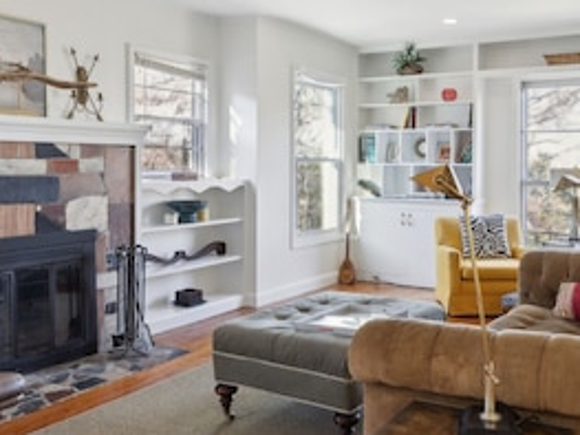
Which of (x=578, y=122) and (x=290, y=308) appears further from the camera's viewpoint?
(x=578, y=122)

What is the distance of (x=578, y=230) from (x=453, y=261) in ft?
5.38

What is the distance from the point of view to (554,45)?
6.21m

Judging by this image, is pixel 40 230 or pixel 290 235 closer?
pixel 40 230

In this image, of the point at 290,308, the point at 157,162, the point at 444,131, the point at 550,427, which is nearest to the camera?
the point at 550,427

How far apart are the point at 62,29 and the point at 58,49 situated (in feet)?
0.46

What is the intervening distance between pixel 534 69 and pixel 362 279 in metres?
2.69

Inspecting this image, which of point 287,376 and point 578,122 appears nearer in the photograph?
point 287,376

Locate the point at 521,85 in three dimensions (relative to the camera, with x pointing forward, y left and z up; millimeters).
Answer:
(6369, -2254, 1288)

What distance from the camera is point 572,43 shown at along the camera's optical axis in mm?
6103

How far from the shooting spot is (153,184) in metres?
5.10

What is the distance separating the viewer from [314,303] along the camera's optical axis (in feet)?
12.8

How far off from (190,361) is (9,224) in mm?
1366

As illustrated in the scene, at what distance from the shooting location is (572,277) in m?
3.69

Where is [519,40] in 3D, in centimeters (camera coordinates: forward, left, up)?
(635, -223, 172)

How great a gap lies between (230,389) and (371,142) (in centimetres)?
427

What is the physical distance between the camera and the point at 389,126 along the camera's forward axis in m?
7.18

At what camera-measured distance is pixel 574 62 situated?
593 cm

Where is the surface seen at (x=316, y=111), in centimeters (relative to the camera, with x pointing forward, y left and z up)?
(670, -28, 106)

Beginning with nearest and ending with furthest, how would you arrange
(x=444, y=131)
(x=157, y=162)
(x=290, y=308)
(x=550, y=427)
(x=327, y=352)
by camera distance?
(x=550, y=427)
(x=327, y=352)
(x=290, y=308)
(x=157, y=162)
(x=444, y=131)

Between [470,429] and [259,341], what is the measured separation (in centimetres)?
160

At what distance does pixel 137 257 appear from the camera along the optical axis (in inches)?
188

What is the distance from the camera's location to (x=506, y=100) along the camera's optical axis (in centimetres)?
647
